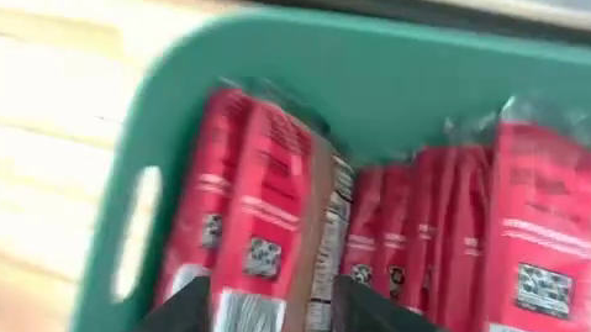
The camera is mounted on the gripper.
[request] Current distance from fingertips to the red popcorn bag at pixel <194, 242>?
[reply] 8.3 cm away.
